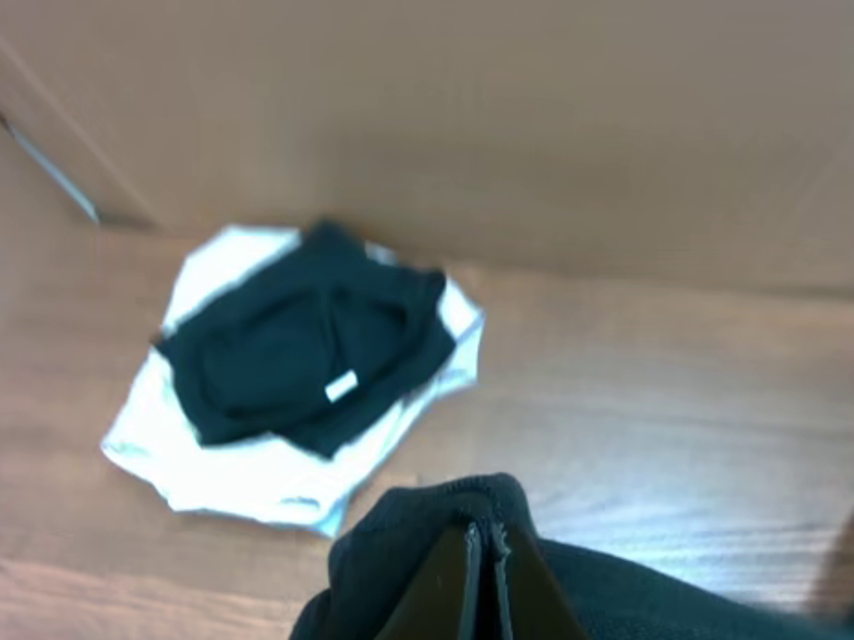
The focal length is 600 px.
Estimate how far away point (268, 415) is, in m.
0.48
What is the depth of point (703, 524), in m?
0.54
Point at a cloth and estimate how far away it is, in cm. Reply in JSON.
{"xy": [259, 480], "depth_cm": 48.0}
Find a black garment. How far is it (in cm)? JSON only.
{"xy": [329, 314], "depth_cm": 50.3}
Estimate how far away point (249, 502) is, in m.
0.47
